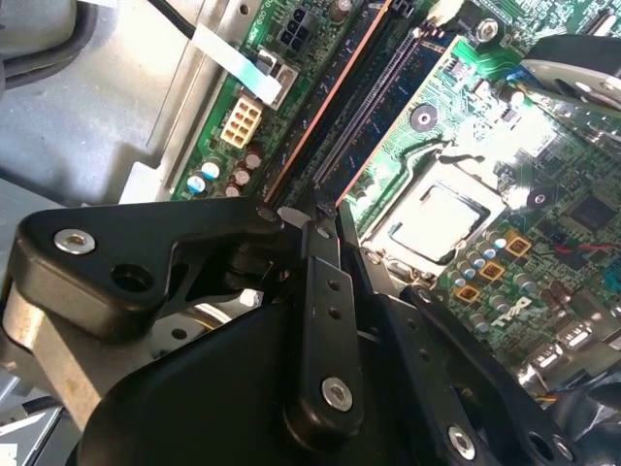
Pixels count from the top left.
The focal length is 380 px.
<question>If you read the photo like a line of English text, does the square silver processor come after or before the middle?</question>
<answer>After.</answer>
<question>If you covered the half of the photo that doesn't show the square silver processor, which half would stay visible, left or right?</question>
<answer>Right.</answer>
